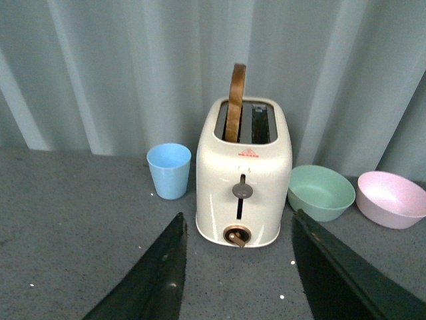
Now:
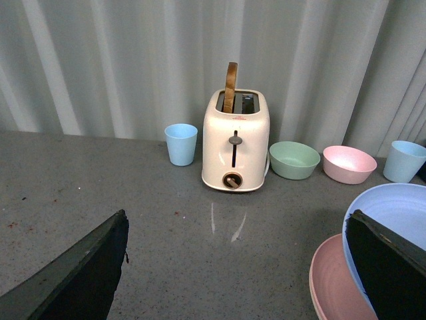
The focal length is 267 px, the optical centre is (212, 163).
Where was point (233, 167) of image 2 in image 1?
[238, 219]
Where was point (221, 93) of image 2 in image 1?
[223, 103]
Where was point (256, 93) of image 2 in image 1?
[271, 105]
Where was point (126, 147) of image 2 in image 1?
[103, 167]
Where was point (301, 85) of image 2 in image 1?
[331, 92]
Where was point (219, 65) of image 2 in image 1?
[221, 64]
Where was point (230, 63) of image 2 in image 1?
[236, 66]
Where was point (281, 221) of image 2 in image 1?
[306, 298]
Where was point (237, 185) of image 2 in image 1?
[244, 241]
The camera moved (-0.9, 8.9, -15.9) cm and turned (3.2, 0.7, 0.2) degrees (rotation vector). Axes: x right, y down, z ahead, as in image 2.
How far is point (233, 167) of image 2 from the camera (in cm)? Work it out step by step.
In image 1: (238, 219)
Lens distortion: small
With the camera's turn undone = (238, 219) rotated by (-3.2, -0.7, -0.2) degrees = (235, 235)
Parallax in y = 235 − 167 = 68 px
Pixels from centre = 235 − 163 = 72 px
Depth = (focal length × move down − pixels from centre × move ahead) ÷ parallax = (267 × 8.9 − 72 × (-15.9)) ÷ 68 = (2376.3 − (-1144.8)) ÷ 68 = 3521.1 ÷ 68 = 51.8 cm
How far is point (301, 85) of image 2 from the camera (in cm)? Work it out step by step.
In image 1: (331, 92)
Lens distortion: small
With the camera's turn undone = (331, 92) rotated by (-3.2, -0.7, -0.2) degrees = (325, 108)
Parallax in x = 325 − 301 = 24 px
Pixels from centre = 325 − 212 = 113 px
Depth = (focal length × move right − pixels from centre × move ahead) ÷ parallax = (267 × (-0.9) − 113 × (-15.9)) ÷ 24 = (-240.3 − (-1796.7)) ÷ 24 = 1556.4 ÷ 24 = 64.9 cm
